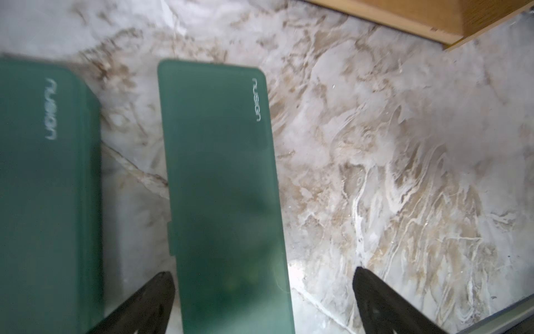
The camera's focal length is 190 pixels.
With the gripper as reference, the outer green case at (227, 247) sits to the left.
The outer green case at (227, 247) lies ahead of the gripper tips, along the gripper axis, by 2.0 cm.
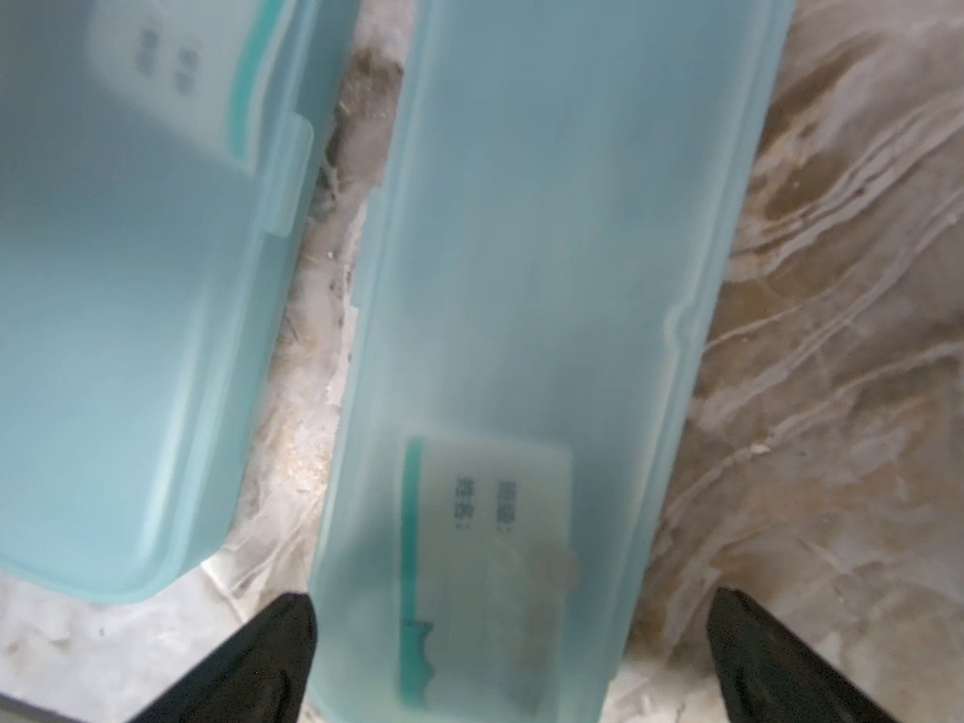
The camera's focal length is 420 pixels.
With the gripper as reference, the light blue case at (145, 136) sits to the left.
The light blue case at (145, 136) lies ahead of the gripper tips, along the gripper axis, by 4.4 cm.
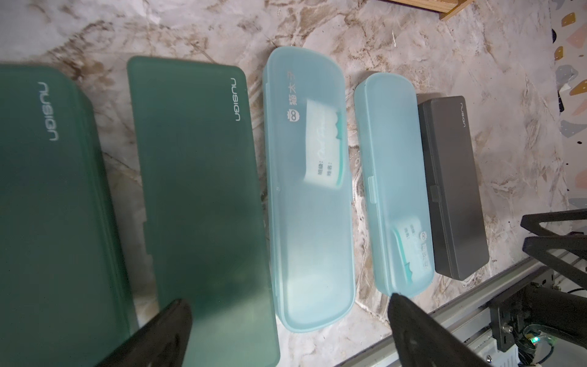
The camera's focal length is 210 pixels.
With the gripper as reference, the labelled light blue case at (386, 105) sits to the right.
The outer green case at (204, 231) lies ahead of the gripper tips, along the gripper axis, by 4.1 cm.
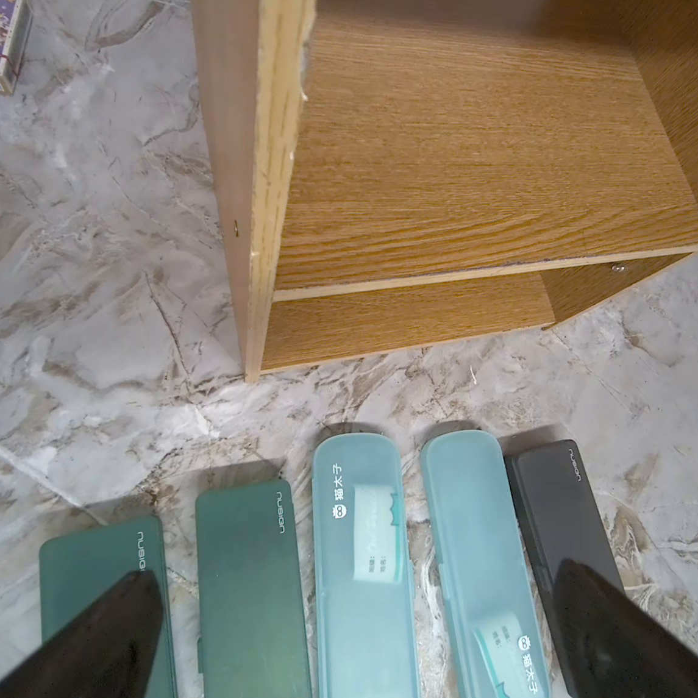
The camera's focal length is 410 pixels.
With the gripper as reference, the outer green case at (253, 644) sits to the left.
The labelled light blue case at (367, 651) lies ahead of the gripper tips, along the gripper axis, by 11.3 cm.
